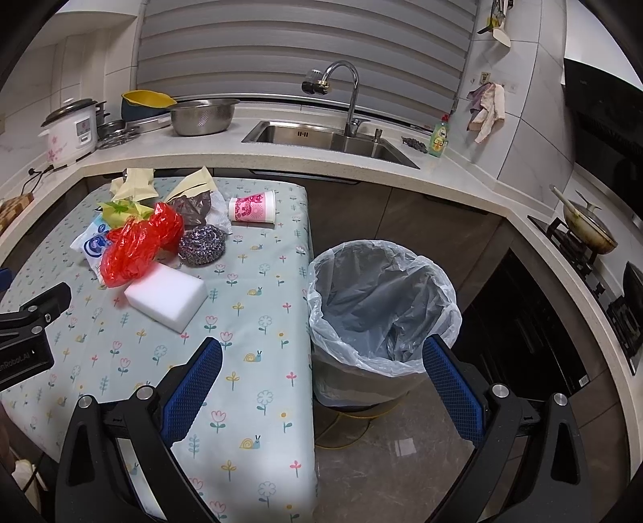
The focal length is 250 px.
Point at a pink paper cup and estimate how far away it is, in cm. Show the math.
Location: (253, 207)
Edges: (252, 194), (252, 223)
Apparent size = 223 - 194 = 29 px
Actual size ≈ 5.2 cm
Distance from the camera = focal length × actual size / apparent size = 250 × 5.2 / 29 = 44.8 cm
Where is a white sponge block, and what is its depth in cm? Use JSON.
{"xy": [166, 297], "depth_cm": 25.7}
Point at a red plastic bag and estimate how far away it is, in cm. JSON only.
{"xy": [136, 245], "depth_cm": 24.3}
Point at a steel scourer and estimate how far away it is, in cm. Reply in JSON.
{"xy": [203, 245], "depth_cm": 33.6}
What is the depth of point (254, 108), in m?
0.93
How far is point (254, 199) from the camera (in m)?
0.42
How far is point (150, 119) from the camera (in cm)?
69.8
